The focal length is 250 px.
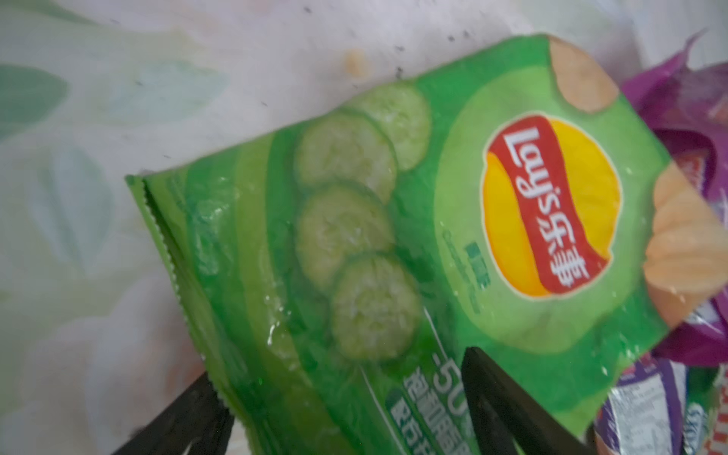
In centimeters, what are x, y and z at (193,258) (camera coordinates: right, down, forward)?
(-4.6, 1.0, 7.3)

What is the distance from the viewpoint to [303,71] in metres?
0.103

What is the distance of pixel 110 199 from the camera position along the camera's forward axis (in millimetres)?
81

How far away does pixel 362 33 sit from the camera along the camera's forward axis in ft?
0.371

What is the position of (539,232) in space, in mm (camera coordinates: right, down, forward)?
(69, 4, 96)

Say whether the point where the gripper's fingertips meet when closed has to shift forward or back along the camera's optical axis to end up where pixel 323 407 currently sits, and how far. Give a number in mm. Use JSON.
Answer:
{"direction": "back", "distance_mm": 19}

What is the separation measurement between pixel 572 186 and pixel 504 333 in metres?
0.060

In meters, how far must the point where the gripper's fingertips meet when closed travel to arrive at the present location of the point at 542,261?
0.079

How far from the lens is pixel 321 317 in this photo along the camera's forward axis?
0.077 m

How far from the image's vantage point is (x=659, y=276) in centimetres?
10.5

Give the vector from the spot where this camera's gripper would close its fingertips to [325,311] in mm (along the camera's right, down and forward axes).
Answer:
(-9, -25, -18)

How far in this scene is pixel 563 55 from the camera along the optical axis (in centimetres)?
10.0

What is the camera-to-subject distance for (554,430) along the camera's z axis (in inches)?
2.37

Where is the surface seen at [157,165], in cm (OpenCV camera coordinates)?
(-6.6, -1.7, 8.6)

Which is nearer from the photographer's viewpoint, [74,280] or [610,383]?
[74,280]

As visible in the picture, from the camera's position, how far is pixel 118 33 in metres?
0.081

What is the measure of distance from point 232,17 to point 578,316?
17.0cm

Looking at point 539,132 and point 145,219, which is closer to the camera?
point 145,219

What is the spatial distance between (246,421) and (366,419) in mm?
36

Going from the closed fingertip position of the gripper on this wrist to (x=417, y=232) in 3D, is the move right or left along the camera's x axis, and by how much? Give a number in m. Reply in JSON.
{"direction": "right", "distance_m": 0.020}

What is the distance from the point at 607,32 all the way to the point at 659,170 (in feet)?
0.539

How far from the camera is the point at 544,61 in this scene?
0.098 meters

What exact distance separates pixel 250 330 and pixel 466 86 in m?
0.102

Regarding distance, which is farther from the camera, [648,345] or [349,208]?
[648,345]
